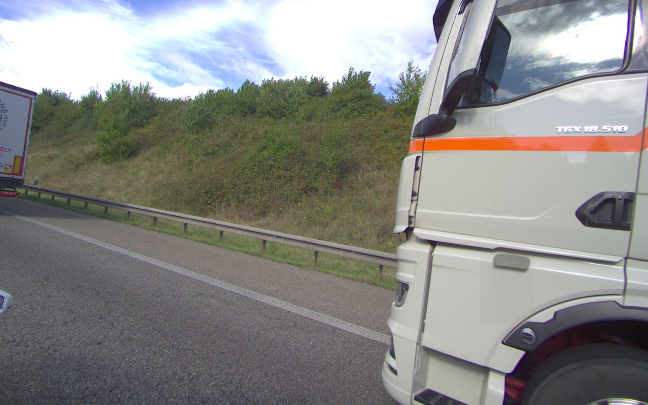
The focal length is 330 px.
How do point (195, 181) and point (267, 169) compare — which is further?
point (195, 181)

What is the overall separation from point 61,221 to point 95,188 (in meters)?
15.0

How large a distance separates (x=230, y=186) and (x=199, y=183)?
1907 millimetres

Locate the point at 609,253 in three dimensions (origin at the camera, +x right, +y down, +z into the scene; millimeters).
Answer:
(1481, 212, 1735)

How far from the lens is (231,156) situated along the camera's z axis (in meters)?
21.3

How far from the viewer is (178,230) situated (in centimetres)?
1341

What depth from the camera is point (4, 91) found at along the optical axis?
10.2 metres

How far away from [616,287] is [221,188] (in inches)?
670

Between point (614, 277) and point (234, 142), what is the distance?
2637 cm

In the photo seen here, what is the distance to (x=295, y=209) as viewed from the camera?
1579cm

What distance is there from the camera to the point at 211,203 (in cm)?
1712

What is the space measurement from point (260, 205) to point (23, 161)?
8548 millimetres

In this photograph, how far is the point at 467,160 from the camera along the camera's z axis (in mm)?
2112

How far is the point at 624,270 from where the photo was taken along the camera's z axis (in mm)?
1706

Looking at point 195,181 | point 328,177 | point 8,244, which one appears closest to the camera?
point 8,244

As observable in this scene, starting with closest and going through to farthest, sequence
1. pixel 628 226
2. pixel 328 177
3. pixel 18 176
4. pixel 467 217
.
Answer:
1. pixel 628 226
2. pixel 467 217
3. pixel 18 176
4. pixel 328 177

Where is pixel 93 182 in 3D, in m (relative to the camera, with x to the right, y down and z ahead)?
(-18.14, -2.22, 26.04)

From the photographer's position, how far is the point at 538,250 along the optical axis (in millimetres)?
1884

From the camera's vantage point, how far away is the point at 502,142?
2014 mm

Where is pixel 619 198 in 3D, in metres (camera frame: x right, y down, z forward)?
(1.50, -0.06, 1.70)

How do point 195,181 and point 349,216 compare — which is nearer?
point 349,216

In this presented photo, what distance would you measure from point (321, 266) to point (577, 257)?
26.0 ft

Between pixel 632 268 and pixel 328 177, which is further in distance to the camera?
pixel 328 177
